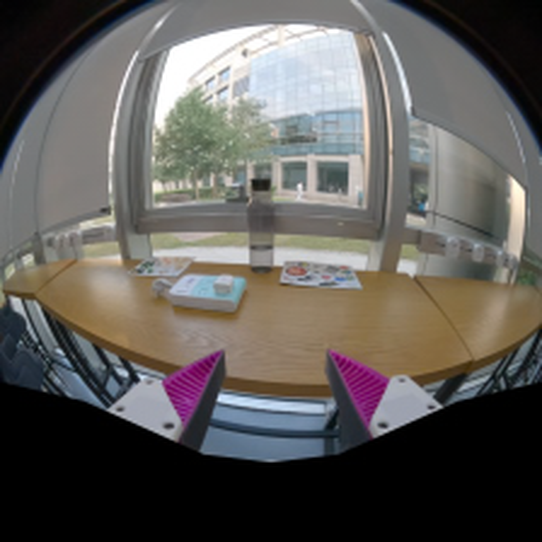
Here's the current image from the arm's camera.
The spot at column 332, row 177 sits 24.2 in from the camera.
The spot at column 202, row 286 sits 17.7 in from the camera.
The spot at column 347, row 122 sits 20.8 in from the camera.
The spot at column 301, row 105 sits 20.7 in from the camera.
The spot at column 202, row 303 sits 16.2 in from the camera.
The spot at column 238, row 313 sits 16.2 in from the camera.
